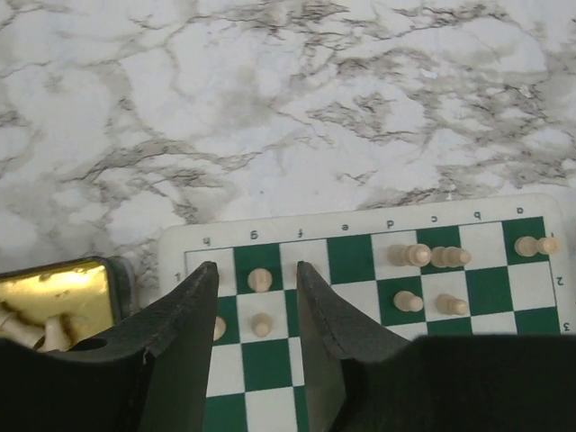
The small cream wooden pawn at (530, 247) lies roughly 27 centimetres from the fingertips.
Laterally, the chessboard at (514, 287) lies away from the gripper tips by 20 centimetres right.
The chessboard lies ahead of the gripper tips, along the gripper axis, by 8 centimetres.
